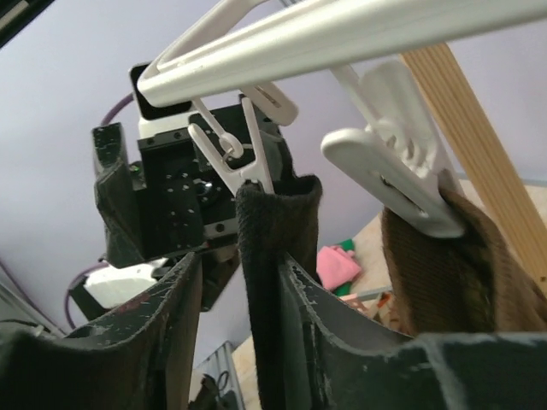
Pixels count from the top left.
* **the point at [234, 216] observed depth:** 25.2 centimeters
* **the point at [117, 254] compared to the point at [479, 114], nearer:** The point at [117, 254]
* **the point at [172, 172] depth from viewpoint:** 25.9 centimeters
* **the point at [329, 165] camera distance:** 103.0 centimeters
